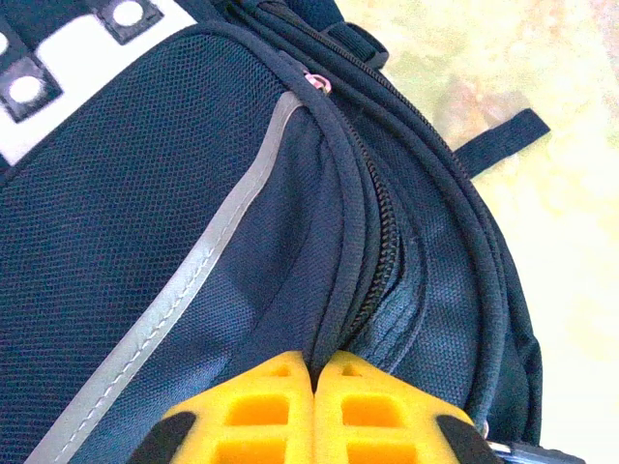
Q1. the depth at the backpack seen at (193, 222)? Answer in a sentence.
A1. It's roughly 0.139 m from the lens.

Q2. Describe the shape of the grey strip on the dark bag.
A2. Long, narrow and gently curved

Q3. In the actual world, the point at (220, 309) is how far from the backpack seen at (193, 222)? Answer in a sentence.
A3. My estimate is 0.033 m.

Q4. Work out how far the point at (575, 154) is from the camera's viewpoint. Tell me briefly.
A4. 0.283 m.

Q5. Report the depth value at the point at (163, 221). Tell me briefly.
A5. About 0.143 m.

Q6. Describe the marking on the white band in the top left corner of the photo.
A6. It has dark squares with pale round spots in their centres.

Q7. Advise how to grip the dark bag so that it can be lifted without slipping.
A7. Pinch a thick fabric fold firmly

